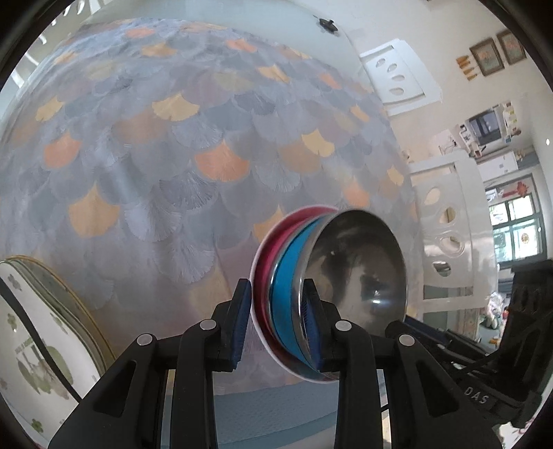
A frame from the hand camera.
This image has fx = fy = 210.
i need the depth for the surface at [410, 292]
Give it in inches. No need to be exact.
The depth is 12 in.
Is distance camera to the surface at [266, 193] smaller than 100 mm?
no
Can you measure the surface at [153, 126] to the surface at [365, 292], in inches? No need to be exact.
My estimate is 10 in.
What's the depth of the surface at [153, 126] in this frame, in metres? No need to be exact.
Depth: 0.18 m.
